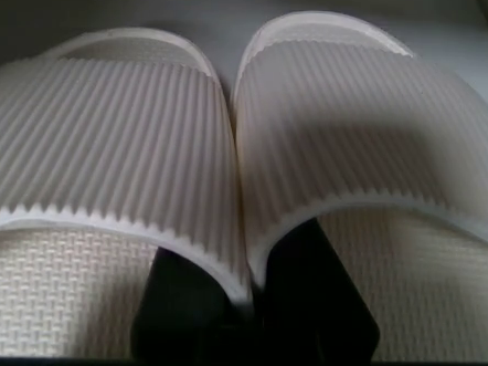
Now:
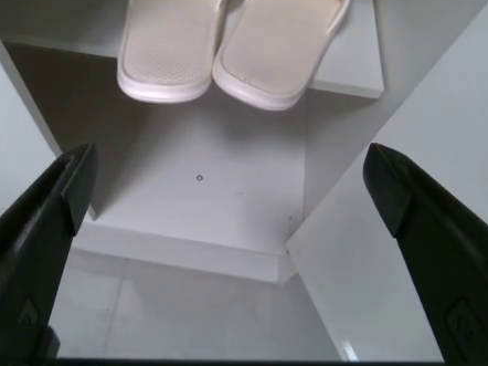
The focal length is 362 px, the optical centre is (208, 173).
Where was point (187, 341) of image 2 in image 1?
out of view
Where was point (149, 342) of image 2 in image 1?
out of view
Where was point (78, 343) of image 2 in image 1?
out of view
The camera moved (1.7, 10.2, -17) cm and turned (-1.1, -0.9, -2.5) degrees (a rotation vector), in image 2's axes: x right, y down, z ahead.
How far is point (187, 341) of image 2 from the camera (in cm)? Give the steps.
In image 1: out of view, so can't triangulate
Depth ≈ 47.1 cm
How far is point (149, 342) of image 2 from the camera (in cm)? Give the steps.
In image 1: out of view, so can't triangulate
Depth ≈ 47.2 cm
